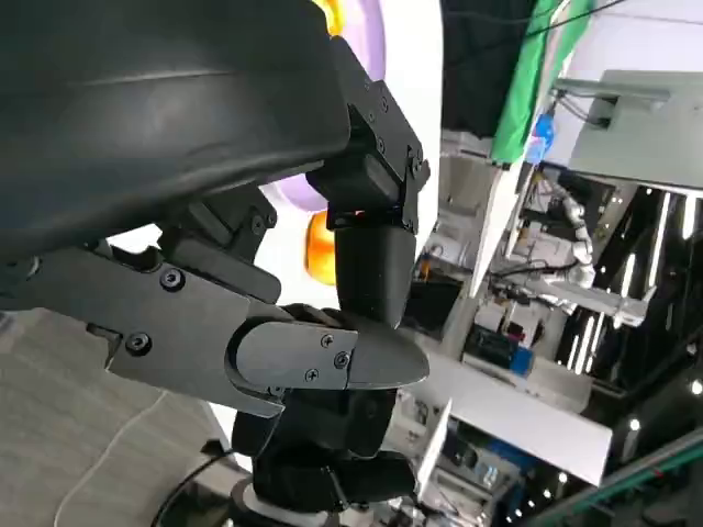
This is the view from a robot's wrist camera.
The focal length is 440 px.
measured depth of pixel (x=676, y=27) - 1.753 metres
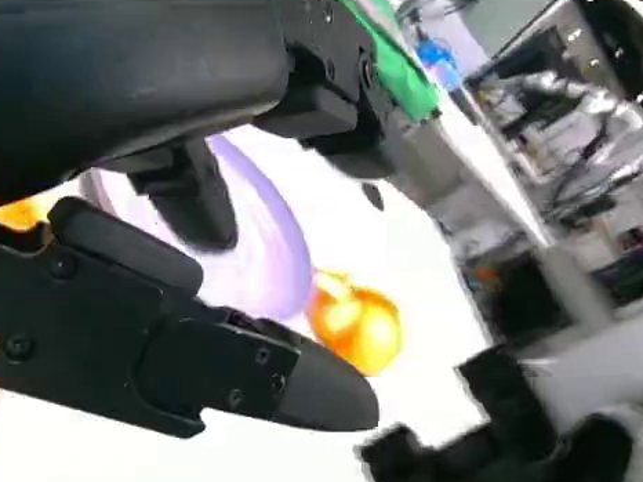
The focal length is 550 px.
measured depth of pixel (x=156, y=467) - 0.265 metres
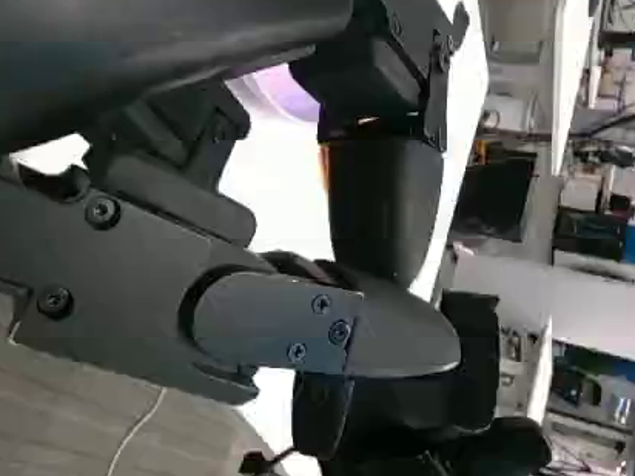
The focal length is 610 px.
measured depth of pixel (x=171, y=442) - 1.412 metres
